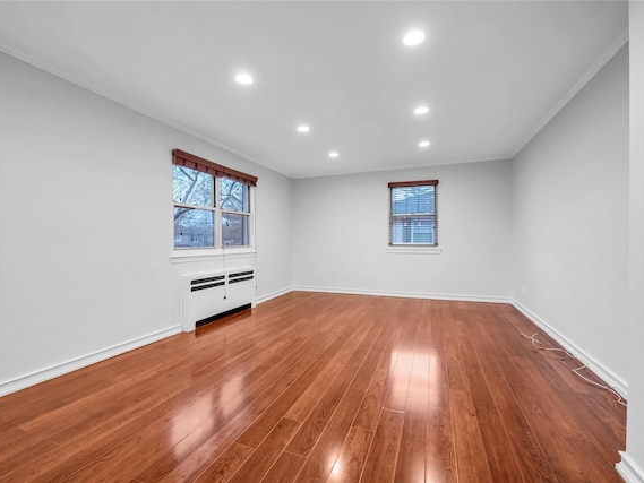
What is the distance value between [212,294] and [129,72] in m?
2.62

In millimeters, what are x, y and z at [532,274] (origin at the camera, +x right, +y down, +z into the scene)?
(2855, 447, 3962)

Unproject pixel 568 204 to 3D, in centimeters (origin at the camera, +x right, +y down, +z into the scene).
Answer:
(245, -37, 291)

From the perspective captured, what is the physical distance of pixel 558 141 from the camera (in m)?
3.15

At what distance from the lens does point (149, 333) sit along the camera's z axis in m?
3.06

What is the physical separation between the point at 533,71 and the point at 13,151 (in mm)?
4157

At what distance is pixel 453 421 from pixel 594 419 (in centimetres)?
88

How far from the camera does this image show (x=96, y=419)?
174 centimetres

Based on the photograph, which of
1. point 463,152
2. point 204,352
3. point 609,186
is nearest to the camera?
point 609,186

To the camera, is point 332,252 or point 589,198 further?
point 332,252

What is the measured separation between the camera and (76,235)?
242 cm

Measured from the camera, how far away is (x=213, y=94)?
8.83 feet

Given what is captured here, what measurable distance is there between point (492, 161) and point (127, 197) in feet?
18.1

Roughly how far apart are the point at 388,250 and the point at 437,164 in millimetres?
1823

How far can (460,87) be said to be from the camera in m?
2.64

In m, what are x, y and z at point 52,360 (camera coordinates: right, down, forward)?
(-2.21, 0.97, 2.26)

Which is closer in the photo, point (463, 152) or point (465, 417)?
point (465, 417)

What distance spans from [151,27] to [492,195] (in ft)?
17.2

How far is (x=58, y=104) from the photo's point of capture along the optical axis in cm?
232

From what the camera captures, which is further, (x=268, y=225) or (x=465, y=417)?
(x=268, y=225)

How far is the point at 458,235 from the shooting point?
206 inches

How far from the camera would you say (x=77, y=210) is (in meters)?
2.43

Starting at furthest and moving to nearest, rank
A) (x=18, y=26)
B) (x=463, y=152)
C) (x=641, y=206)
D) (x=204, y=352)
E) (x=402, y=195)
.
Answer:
1. (x=402, y=195)
2. (x=463, y=152)
3. (x=204, y=352)
4. (x=18, y=26)
5. (x=641, y=206)
